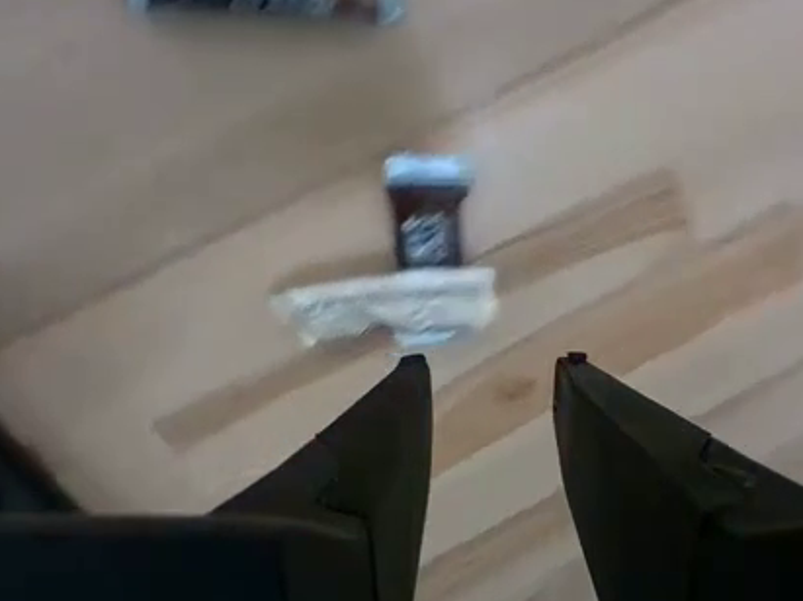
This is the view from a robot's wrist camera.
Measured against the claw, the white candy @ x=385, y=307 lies left.
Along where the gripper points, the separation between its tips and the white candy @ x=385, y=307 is 12.6 centimeters.
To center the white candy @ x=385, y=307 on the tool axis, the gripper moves 3.0 centimeters left and 3.9 centimeters down.
